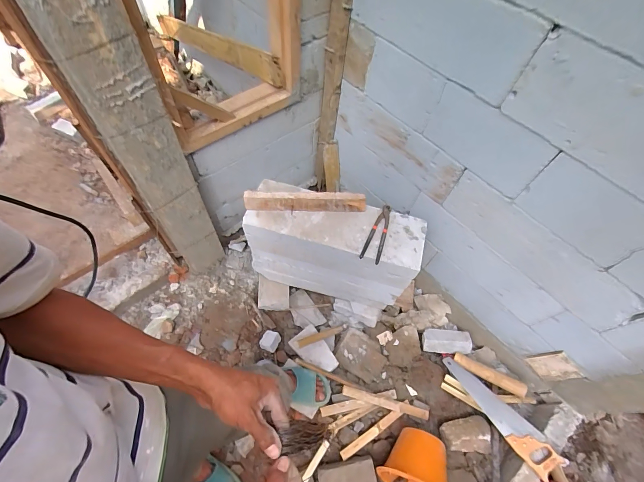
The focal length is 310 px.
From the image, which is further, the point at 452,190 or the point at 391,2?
the point at 452,190

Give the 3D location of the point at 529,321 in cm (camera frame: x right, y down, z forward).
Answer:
(74.2, 28.9, 112.7)

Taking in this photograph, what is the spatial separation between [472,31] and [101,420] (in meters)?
1.028

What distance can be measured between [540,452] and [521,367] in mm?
286

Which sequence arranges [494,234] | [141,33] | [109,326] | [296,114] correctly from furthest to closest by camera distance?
1. [296,114]
2. [494,234]
3. [141,33]
4. [109,326]

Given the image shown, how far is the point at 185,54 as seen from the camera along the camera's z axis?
2.016 metres

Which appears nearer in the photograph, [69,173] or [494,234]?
[494,234]

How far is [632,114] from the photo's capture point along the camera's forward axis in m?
0.606

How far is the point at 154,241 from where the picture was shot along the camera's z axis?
1.465 metres

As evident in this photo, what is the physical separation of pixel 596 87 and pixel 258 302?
123.4cm

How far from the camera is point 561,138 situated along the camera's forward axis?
710mm

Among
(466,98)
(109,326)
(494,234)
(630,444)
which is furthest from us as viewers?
(630,444)

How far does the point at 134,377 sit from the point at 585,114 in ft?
3.033

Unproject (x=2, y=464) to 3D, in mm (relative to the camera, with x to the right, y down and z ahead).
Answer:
(-210, 147, 207)

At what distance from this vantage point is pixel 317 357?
1.255 metres

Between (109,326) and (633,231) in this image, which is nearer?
(109,326)

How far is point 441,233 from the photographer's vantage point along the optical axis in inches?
47.83

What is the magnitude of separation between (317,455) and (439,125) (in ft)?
4.060

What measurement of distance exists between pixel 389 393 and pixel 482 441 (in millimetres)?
365

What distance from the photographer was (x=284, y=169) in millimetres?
1414

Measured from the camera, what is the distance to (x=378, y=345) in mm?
1377

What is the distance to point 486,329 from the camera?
1.318 metres

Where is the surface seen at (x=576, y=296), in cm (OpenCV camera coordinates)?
(75.0, 16.3, 93.0)
